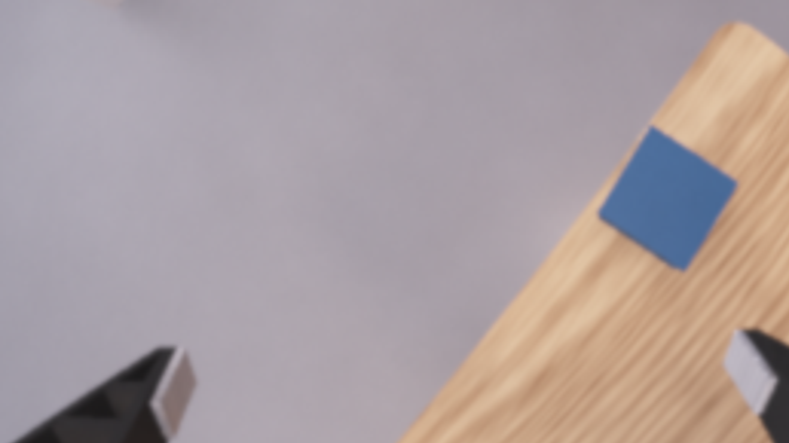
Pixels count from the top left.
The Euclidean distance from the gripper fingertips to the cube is 129 millimetres.
